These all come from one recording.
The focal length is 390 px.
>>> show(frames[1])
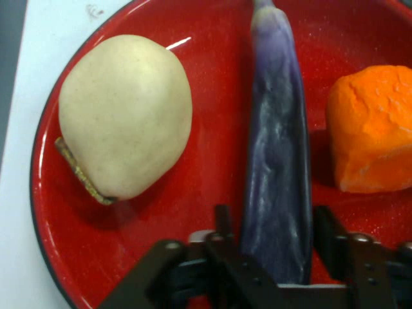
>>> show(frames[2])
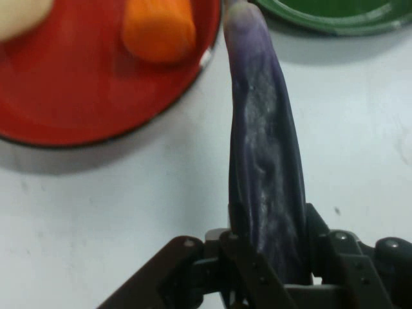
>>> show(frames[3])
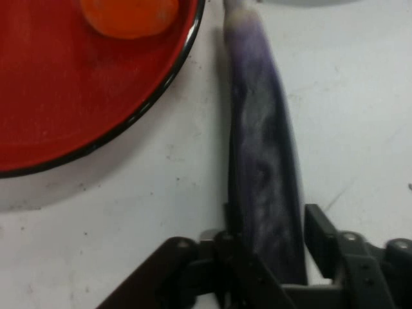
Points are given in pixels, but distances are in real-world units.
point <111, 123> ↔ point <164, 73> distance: 42 millimetres.
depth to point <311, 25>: 256 millimetres.
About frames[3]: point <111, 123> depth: 218 millimetres.
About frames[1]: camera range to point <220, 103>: 255 millimetres.
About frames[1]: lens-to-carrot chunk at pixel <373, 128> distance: 174 millimetres.
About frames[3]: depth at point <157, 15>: 244 millimetres.
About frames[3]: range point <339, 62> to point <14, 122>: 215 millimetres.
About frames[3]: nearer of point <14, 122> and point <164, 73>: Point <164, 73>.
